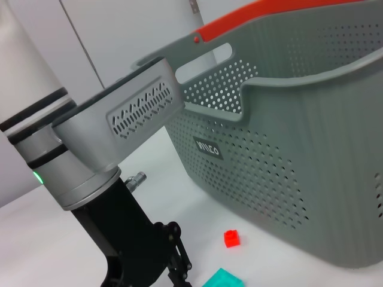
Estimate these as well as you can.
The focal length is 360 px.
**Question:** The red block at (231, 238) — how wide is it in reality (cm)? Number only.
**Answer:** 1.8

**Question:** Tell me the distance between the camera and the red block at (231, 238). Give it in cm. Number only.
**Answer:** 40.6

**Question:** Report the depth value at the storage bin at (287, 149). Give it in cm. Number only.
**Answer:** 28.4

